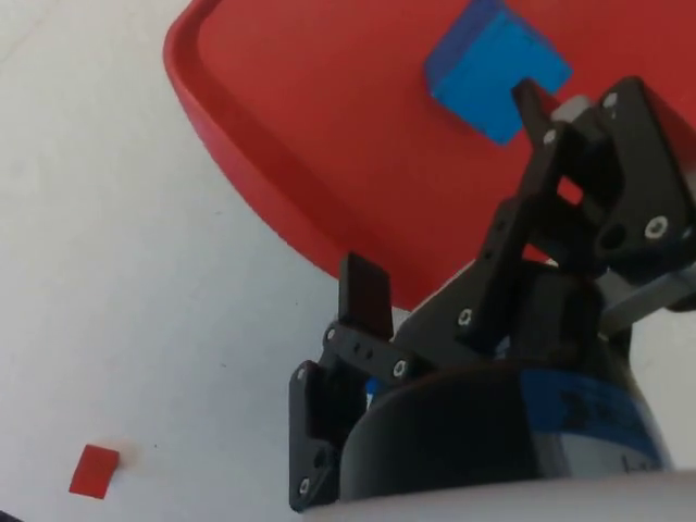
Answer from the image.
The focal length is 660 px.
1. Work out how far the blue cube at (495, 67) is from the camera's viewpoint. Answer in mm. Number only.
321
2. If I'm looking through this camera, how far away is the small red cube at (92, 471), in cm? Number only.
54.6
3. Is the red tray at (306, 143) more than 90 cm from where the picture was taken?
No
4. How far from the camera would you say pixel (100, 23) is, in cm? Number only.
36.0
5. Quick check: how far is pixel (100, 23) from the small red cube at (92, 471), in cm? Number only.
35.8
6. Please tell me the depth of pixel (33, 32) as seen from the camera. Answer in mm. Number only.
363
